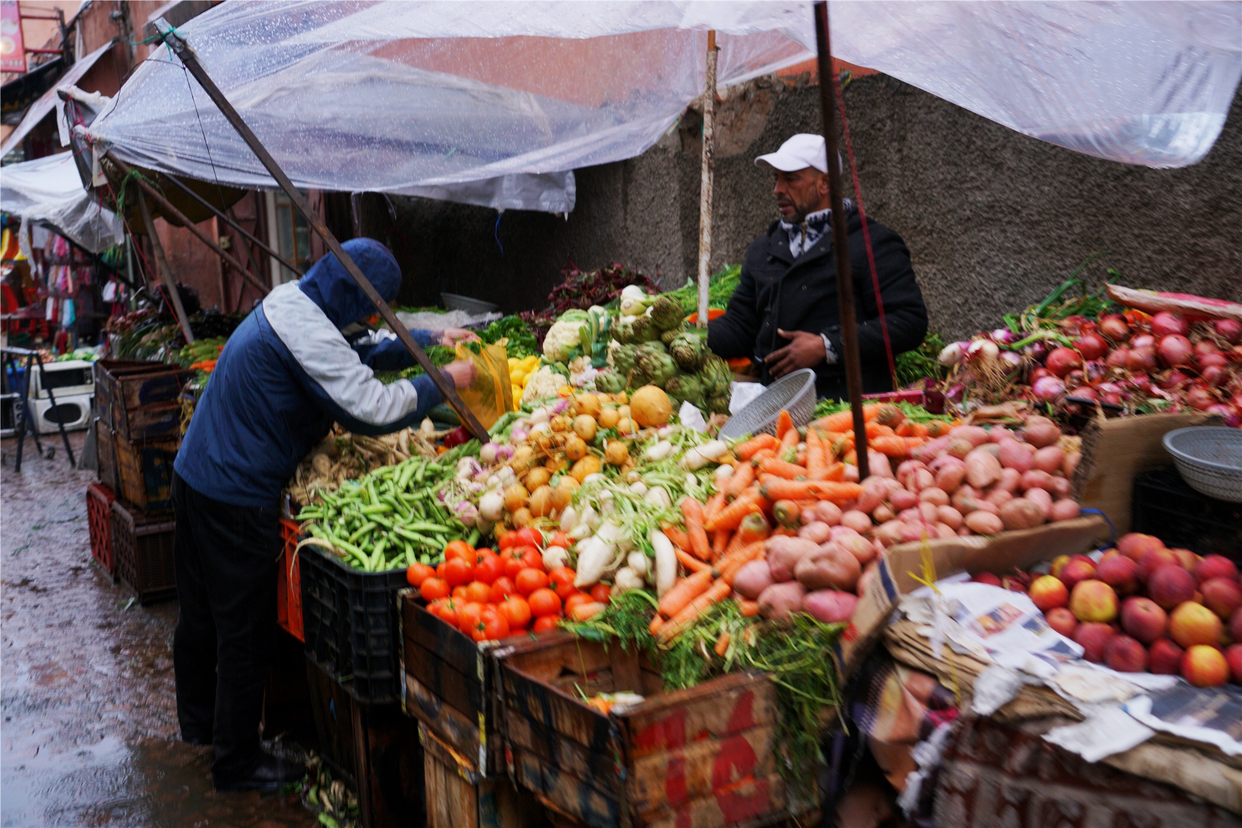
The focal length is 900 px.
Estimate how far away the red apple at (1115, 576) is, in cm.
230.1
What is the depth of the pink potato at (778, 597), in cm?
256.1
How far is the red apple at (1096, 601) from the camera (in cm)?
228.1
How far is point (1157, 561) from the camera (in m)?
2.266
